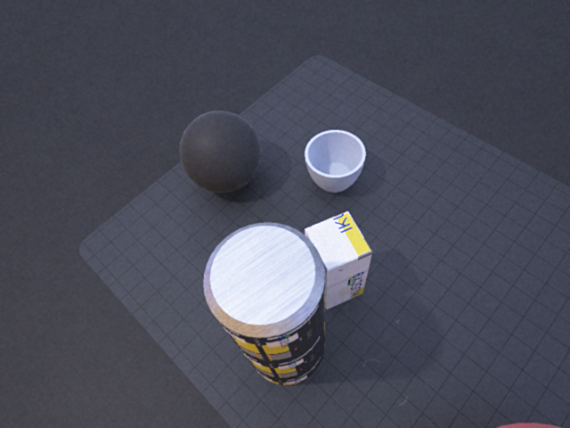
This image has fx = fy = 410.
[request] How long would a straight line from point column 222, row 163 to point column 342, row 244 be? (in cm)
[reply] 11.9
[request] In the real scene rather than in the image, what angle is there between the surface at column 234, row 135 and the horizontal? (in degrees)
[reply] 35
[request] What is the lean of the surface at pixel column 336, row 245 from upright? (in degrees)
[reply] 90
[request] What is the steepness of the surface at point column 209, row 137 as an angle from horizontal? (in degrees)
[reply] 21
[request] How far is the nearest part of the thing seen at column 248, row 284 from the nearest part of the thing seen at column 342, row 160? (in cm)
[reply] 9.7
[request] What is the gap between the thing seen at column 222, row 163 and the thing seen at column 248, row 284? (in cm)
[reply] 9.9
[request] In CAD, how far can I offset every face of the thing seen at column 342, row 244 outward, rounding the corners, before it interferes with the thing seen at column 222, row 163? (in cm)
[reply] 8.5
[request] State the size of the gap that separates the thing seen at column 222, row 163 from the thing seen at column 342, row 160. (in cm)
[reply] 3.7
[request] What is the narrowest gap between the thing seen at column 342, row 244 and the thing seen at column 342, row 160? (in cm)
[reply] 5.3
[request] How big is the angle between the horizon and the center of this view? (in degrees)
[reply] 59
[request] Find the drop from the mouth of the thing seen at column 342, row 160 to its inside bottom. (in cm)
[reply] 3.1
